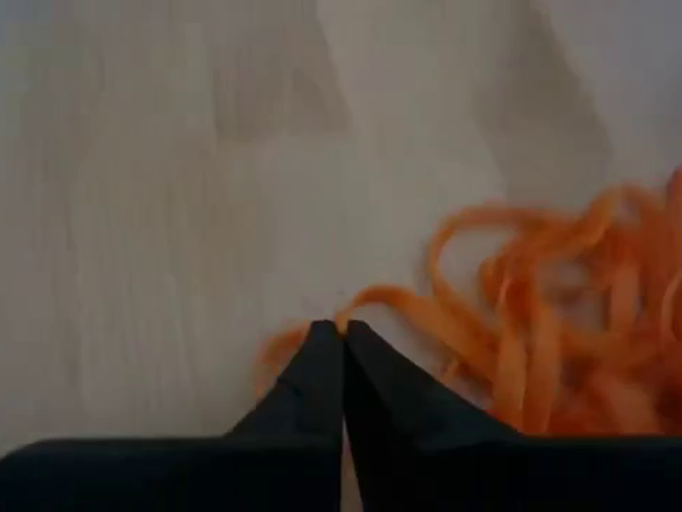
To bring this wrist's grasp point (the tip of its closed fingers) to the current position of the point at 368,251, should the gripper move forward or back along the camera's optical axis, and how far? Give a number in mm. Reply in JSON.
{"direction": "forward", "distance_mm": 23}

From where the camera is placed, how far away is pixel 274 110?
14.9cm

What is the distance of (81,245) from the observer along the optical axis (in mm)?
121

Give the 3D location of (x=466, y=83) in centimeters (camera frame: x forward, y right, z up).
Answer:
(16.6, 4.4, 6.1)

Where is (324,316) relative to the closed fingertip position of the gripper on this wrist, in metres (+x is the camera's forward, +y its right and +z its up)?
(0.014, -0.006, 0.004)

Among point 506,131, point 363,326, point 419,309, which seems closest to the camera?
point 363,326

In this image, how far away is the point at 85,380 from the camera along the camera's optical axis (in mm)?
107

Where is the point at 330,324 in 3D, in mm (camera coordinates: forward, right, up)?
(103, -3, -15)

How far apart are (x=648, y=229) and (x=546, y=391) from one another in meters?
0.066

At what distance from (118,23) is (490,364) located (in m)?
0.163

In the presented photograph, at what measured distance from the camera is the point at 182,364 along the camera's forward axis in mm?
112

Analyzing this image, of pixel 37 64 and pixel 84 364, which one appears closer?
pixel 84 364

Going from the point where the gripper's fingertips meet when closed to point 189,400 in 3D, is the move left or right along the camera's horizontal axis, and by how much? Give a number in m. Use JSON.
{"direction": "left", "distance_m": 0.038}

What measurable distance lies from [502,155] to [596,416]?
83 millimetres

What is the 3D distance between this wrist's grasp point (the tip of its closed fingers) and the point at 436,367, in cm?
2.8

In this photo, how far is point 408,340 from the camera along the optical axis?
124mm

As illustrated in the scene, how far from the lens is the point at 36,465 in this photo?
0.033 m

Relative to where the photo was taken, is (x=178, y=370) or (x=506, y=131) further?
(x=506, y=131)

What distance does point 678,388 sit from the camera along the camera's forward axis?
0.117 m

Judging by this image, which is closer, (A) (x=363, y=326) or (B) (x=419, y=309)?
(A) (x=363, y=326)

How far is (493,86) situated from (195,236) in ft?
0.382

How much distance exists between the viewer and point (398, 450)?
64mm

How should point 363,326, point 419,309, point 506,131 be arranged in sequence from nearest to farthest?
point 363,326
point 419,309
point 506,131

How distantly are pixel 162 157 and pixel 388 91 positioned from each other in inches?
3.08

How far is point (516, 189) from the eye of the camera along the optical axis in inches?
5.89

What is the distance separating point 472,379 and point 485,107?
94 mm

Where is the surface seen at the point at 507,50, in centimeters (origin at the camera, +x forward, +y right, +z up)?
(17.5, 6.1, 7.6)
